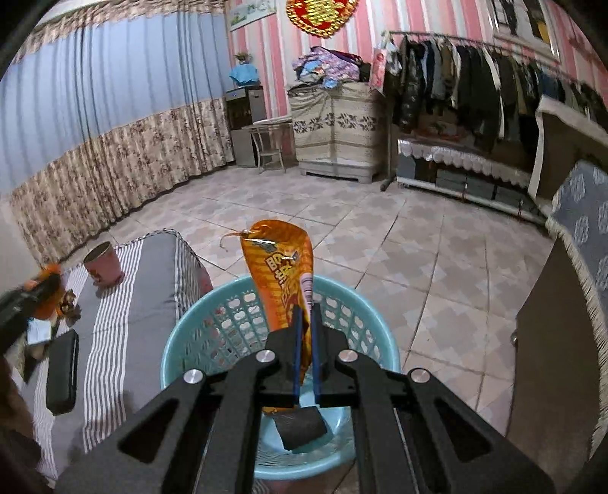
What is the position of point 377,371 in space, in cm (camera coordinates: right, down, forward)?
(2.4, 4.1, 6.7)

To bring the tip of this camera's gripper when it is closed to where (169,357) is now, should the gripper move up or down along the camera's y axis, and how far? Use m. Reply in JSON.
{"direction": "down", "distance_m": 0.081}

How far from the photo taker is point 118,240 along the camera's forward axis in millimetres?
1557

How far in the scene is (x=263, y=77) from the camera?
2230 millimetres

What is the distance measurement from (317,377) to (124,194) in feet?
8.862

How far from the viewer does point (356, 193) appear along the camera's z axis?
173.1 centimetres

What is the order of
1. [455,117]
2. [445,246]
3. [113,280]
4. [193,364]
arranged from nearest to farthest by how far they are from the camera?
[193,364] → [113,280] → [445,246] → [455,117]

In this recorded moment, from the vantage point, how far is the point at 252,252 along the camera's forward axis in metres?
0.195

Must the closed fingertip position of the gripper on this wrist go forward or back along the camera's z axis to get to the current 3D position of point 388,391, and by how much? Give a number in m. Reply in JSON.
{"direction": "back", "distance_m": 0.073}

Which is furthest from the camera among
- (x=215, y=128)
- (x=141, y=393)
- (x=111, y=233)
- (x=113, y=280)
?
(x=215, y=128)

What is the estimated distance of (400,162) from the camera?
1.699m

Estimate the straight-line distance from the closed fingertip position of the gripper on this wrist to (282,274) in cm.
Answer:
5.5

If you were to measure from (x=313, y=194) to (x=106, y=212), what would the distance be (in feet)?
6.903

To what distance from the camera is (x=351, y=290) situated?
26.7 cm

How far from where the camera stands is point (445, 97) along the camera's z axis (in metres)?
1.070

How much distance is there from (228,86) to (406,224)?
107.59 inches

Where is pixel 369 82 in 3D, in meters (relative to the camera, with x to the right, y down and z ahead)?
(0.467, -1.209, 1.336)

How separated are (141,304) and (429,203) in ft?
5.740

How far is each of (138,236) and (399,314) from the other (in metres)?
1.908

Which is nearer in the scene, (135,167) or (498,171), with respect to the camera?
(498,171)

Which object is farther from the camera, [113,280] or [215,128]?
[215,128]

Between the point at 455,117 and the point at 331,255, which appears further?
the point at 455,117

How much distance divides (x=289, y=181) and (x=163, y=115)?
5.496 feet

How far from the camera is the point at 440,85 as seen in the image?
102.3 cm

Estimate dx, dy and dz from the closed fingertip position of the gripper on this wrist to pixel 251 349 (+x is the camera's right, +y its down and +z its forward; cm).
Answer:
(-8.6, 12.3, 21.4)

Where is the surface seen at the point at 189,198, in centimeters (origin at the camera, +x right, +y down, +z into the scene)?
(-113.5, -49.6, 207.0)

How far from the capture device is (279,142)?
2.420 meters
